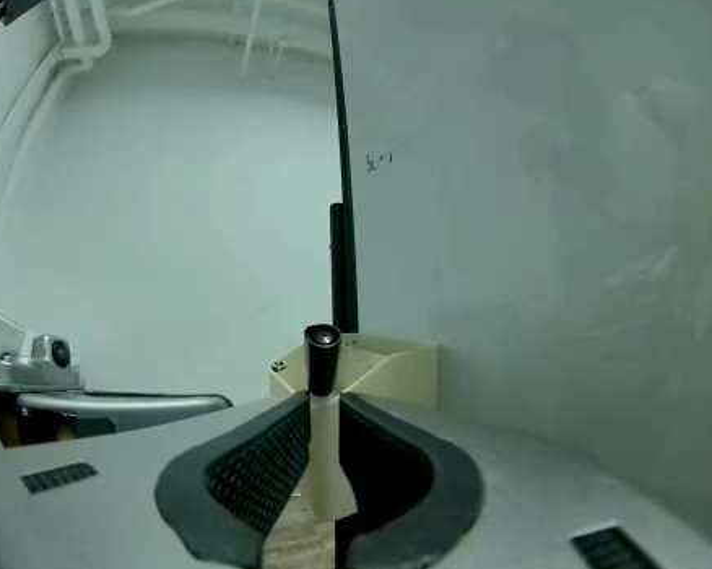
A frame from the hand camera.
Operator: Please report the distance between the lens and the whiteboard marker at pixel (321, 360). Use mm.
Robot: 105 mm
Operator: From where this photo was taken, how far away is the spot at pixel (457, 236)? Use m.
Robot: 0.177 m
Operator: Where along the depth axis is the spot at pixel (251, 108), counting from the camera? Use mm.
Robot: 1373 mm
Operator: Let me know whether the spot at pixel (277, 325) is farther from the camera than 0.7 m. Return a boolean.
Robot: true
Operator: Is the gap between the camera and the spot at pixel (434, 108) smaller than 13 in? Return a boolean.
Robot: true
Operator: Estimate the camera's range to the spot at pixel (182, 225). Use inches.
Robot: 46.2 in
